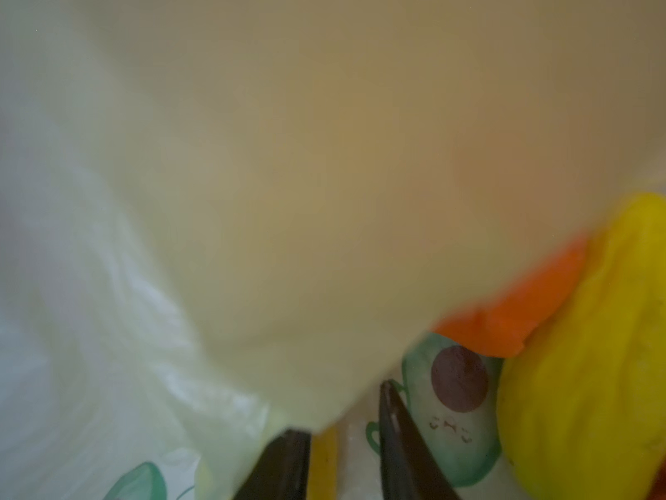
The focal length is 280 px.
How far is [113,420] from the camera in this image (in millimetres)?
140

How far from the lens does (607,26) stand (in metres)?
0.18

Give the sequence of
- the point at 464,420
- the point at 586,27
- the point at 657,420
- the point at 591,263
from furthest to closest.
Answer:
the point at 586,27 > the point at 464,420 > the point at 591,263 > the point at 657,420

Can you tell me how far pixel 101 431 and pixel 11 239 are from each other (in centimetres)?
11.0

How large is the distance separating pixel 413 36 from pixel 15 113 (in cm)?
25.9

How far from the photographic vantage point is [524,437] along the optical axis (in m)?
0.11

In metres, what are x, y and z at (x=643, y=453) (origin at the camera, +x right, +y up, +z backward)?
(0.098, -0.060, -0.087)

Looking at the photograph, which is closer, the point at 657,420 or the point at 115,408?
the point at 657,420

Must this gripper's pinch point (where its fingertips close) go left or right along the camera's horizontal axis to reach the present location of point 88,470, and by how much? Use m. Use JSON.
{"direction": "left", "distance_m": 0.114}

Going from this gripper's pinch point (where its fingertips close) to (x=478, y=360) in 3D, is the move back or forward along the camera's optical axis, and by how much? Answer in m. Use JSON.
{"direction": "forward", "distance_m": 0.040}

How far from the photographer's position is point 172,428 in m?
0.14

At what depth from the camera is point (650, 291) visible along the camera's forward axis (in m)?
0.09

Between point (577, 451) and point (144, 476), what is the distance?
6.94 inches

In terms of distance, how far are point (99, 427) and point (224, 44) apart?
0.22 m

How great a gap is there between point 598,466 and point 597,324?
0.141ft

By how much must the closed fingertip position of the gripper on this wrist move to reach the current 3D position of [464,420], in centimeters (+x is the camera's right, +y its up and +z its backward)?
(5.9, -2.7, -3.4)

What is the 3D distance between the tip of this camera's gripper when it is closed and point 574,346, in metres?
0.09

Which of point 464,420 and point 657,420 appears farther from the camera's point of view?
point 464,420

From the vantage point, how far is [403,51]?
18.4 cm

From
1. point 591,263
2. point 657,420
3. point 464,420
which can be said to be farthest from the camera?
point 464,420

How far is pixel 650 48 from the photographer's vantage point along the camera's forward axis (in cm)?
17.6

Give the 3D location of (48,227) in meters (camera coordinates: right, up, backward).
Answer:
(-0.157, 0.012, -0.161)

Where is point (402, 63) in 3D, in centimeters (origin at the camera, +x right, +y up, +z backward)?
(4.7, 11.9, -18.4)

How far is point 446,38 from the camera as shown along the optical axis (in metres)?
0.18

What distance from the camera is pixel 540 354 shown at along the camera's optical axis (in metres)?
0.11

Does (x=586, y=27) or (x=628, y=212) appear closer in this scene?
(x=628, y=212)

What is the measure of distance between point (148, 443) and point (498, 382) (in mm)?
167
